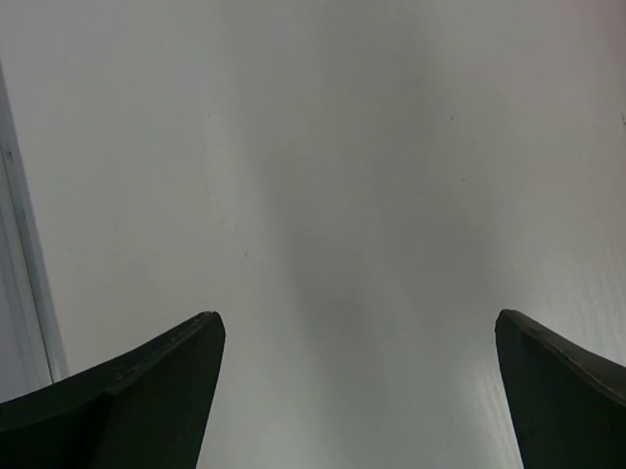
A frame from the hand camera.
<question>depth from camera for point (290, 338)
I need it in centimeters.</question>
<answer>Roughly 27.8 cm.</answer>
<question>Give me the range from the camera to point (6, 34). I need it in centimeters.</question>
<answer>Roughly 34.9 cm.</answer>
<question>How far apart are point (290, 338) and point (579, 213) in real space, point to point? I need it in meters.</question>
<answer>Roughly 0.167 m.</answer>
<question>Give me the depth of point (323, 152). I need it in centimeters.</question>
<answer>Roughly 28.0 cm.</answer>
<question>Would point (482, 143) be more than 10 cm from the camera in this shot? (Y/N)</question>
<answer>Y.</answer>
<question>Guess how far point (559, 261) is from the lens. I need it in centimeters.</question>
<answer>Roughly 24.0 cm.</answer>
